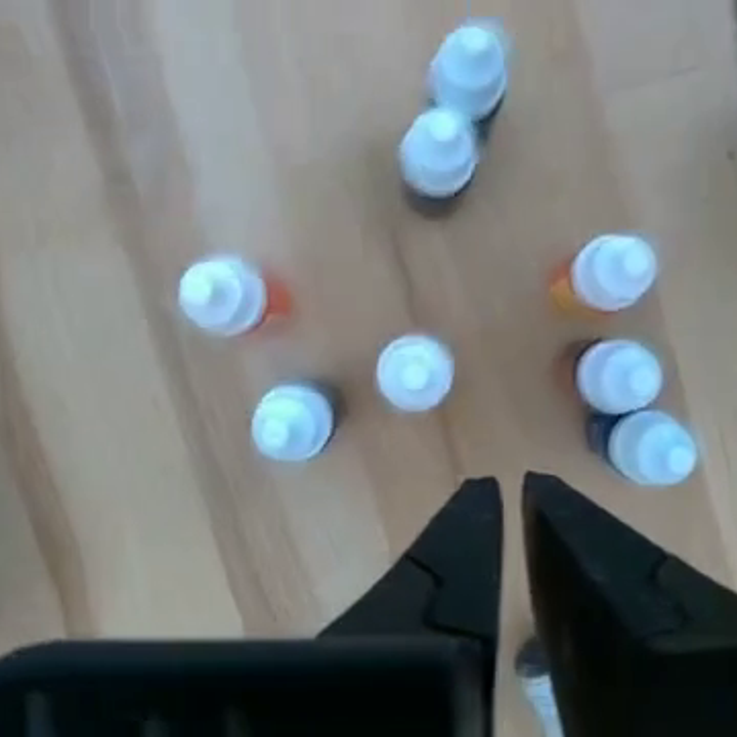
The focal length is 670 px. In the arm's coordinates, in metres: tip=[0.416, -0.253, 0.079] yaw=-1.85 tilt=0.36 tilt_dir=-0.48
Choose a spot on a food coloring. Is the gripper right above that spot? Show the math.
Food coloring: pixel (412, 369)
Spot straight below the gripper: (458, 443)
Offset right in the picture ≈ -0.014 m
Offset up in the picture ≈ 0.020 m
Picture right, in the arm's axes = (cos(yaw), sin(yaw)) = (cos(-1.85), sin(-1.85)) = (-0.276, -0.961)
Picture up, in the arm's axes = (-sin(yaw), cos(yaw)) = (0.961, -0.276)
Move = offset right * picture right + offset up * picture up = -0.014 * (-0.276, -0.961) + 0.020 * (0.961, -0.276) = (0.023, 0.008) m
New position = tip + move = (0.416, -0.253) + (0.023, 0.008) = (0.439, -0.245) m
Distance to move = sqrt(0.023^2 + 0.008^2) = 0.024 m
Lined up (within 0.02 m)? 0.024 >= 0.02, so no
